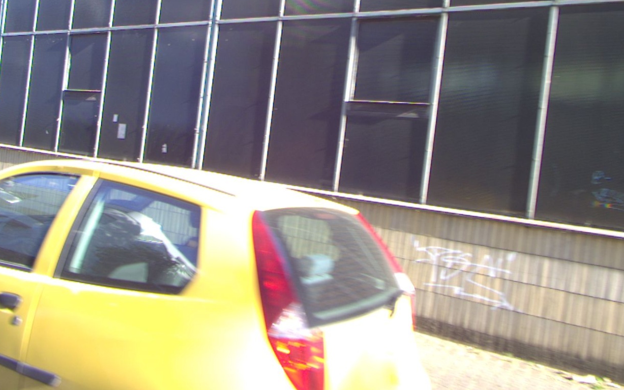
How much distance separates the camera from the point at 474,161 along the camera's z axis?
197 inches

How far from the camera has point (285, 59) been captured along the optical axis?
5893mm

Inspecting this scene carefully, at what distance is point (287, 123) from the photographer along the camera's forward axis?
5940 millimetres

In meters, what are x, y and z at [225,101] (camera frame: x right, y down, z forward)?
(-1.11, -1.15, 6.28)

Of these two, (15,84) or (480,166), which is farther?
(15,84)

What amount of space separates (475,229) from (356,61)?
7.01 feet

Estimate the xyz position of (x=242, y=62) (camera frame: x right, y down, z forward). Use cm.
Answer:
(-88, -160, 622)

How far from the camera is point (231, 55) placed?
20.7ft

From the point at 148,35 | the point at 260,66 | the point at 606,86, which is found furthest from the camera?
the point at 148,35

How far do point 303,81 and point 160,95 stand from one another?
224cm

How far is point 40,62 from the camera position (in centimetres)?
804

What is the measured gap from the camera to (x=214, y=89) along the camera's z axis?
21.2 feet

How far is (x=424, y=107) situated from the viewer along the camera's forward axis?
516cm

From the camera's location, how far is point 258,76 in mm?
6111

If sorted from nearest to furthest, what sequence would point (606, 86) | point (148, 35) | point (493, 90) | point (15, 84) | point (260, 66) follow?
point (606, 86) → point (493, 90) → point (260, 66) → point (148, 35) → point (15, 84)

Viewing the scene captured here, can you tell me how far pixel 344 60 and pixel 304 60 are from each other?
518 mm

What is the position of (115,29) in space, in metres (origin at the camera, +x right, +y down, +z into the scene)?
(-2.97, -2.40, 7.29)

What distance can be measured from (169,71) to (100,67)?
4.77 ft

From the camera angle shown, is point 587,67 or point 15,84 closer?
point 587,67

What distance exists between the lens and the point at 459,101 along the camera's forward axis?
503 cm

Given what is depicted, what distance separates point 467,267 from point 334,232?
9.91 feet

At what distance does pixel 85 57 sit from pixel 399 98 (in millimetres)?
5208

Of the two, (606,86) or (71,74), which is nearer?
(606,86)
